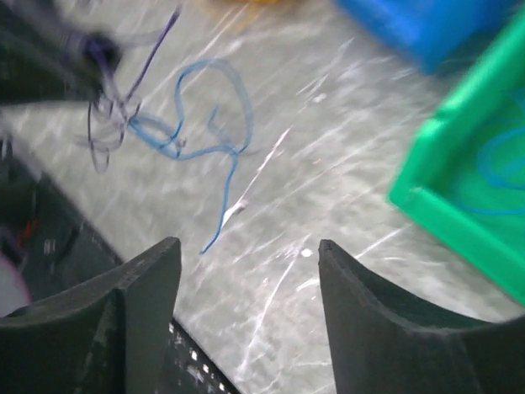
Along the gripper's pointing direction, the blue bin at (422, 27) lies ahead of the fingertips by 7 inches.
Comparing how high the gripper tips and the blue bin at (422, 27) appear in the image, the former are lower.
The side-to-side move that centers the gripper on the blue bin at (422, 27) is 4 inches right.
